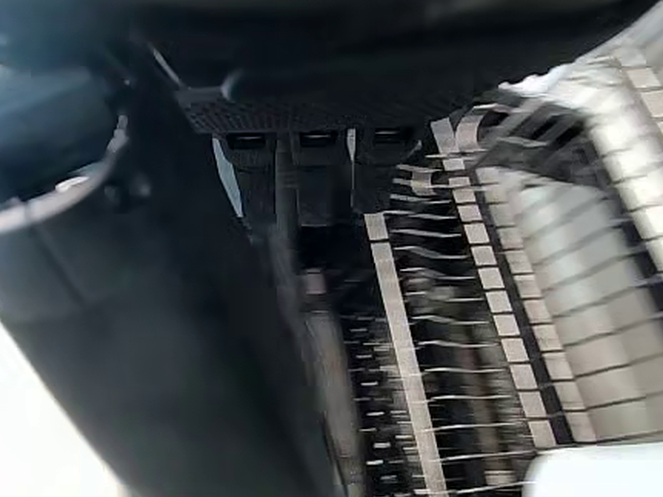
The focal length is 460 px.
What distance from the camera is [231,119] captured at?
0.245ft

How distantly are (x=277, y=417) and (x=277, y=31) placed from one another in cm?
5.2

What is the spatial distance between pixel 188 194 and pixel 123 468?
4.2 centimetres

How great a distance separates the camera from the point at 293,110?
7.2 cm

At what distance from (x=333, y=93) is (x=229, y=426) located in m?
0.05

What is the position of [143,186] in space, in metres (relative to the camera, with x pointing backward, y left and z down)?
(-0.049, 0.020, -0.007)

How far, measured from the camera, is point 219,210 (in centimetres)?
6.0

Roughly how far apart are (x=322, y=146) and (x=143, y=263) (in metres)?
0.08

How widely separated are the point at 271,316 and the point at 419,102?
0.126ft

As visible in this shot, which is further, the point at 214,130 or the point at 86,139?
the point at 214,130

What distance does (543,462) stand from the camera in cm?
29.8

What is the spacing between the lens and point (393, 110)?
2.87 inches

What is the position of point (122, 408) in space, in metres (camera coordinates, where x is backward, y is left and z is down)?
(-0.058, 0.028, 0.021)

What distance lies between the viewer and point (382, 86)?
64 millimetres

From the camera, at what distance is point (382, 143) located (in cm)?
12.3

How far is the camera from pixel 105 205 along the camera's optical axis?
0.153ft

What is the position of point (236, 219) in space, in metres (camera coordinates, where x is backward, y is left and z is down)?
(-0.064, 0.013, -0.004)

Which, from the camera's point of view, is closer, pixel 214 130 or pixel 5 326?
pixel 5 326

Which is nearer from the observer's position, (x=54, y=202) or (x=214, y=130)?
(x=54, y=202)

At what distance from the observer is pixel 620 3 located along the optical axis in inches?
2.33

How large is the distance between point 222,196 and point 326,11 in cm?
2.5
